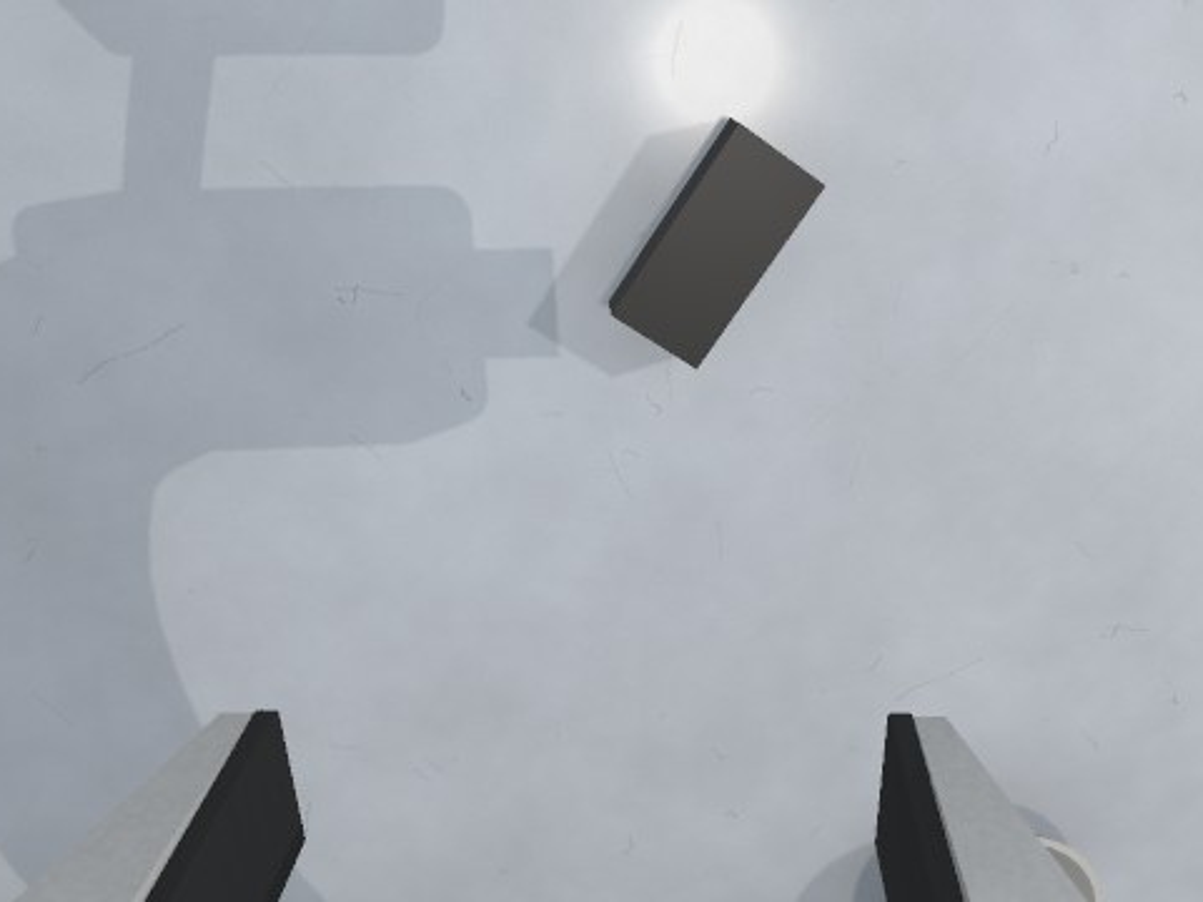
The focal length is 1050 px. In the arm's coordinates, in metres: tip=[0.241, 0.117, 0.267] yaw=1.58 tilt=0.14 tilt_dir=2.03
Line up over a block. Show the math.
Block: at (715, 244)
Where the gripper would land: (564, 270)
Gap right in the picture: about 0.041 m
Gap up in the picture: about 0.010 m
Picture right, in the arm's axes = (cos(yaw), sin(yaw)) = (cos(1.58), sin(1.58)) = (-0.009, 1.000)
Picture up, in the arm's axes = (-sin(yaw), cos(yaw)) = (-1.000, -0.009)
Move = gap right * picture right + gap up * picture up = 0.041 * (-0.009, 1.000) + 0.010 * (-1.000, -0.009) = (-0.010, 0.041) m
Target = tip + move = (0.241, 0.117) + (-0.010, 0.041) = (0.231, 0.158) m
Distance to move = sqrt((-0.010)^2 + 0.041^2) = 0.042 m
Already lined up (within 0.02 m)? 0.042 >= 0.02, so no
